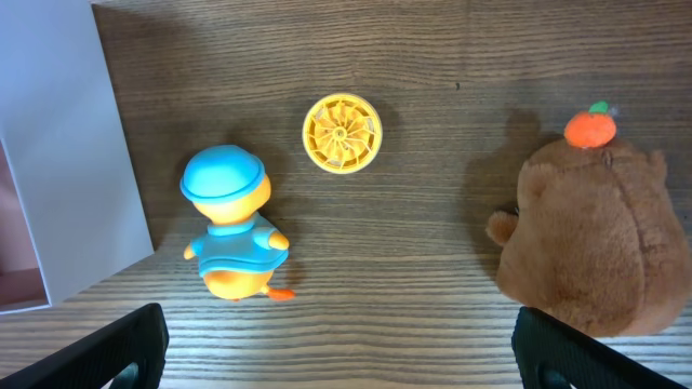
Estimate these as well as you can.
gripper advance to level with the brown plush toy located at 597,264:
7 cm
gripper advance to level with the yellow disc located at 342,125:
15 cm
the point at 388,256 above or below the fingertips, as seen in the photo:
above
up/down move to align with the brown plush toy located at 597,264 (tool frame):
3 cm down
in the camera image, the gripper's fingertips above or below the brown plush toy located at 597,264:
below
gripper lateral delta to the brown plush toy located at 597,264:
13 cm to the right
